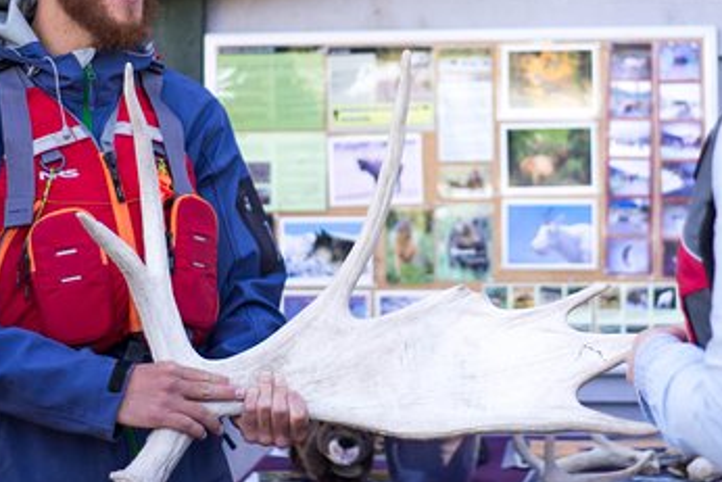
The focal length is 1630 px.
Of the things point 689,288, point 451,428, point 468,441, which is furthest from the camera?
point 468,441

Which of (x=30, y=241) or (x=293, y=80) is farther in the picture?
(x=293, y=80)

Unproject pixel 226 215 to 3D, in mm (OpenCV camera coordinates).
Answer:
(-255, -48, 3112)

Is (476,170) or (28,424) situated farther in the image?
(476,170)

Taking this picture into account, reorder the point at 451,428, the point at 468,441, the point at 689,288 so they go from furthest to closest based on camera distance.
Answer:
the point at 468,441 → the point at 451,428 → the point at 689,288

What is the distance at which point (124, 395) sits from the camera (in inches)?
107

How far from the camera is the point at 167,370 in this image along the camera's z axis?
9.06 feet

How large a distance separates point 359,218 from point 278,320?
60.9 inches

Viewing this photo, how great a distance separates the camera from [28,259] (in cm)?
277

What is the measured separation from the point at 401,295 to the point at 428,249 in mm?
150

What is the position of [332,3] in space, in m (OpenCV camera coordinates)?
(-0.08, -0.68, 4.61)

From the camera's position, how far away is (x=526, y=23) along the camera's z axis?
4535mm

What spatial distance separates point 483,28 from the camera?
4536mm

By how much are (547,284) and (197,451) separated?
1.80 meters

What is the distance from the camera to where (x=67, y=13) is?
3.01 meters

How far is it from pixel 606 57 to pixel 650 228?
49cm

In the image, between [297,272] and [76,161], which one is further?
[297,272]

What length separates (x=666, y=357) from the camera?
197 centimetres

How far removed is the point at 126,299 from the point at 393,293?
179 centimetres

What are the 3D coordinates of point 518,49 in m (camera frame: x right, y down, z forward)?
(0.44, -0.54, 4.53)

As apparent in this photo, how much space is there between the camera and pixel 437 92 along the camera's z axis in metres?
4.55

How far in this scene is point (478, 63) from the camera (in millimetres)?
4538

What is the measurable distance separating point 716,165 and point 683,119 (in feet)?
8.77
